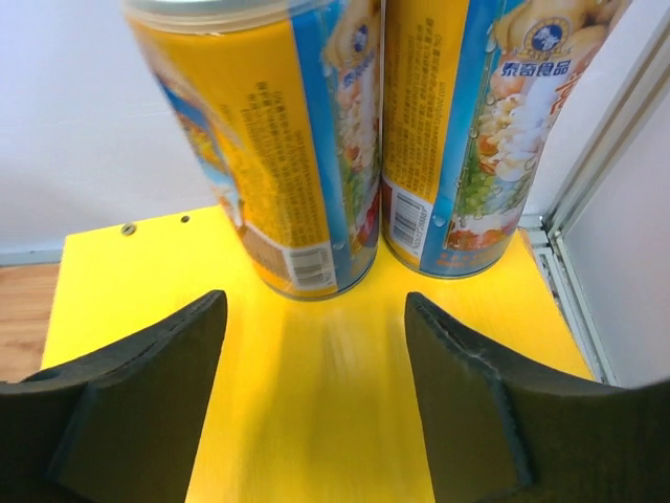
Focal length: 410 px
If I add a logo on one half, which half keeps it off the white plastic lid seen at (182, 16), left or right? -> right
Pulling the white plastic lid seen at (182, 16) toward the side edge of the photo it's closest to: left or right? -> left
